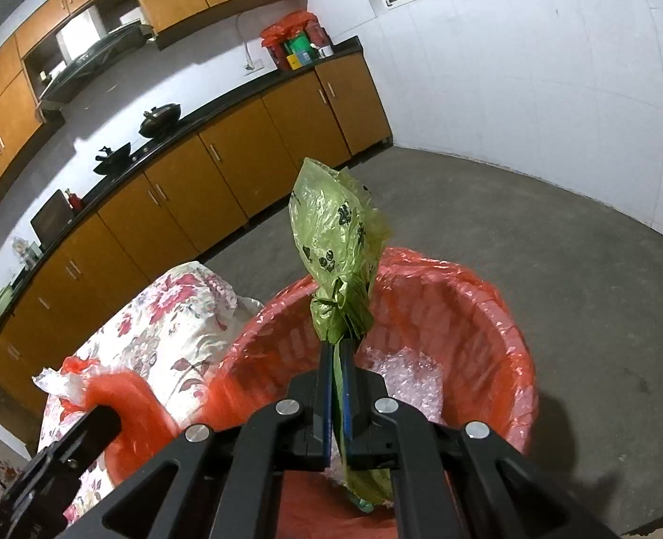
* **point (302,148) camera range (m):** 1.67
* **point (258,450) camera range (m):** 0.06
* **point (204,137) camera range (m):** 1.38
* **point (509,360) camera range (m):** 0.17
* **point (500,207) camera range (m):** 1.03
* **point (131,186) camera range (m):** 1.30
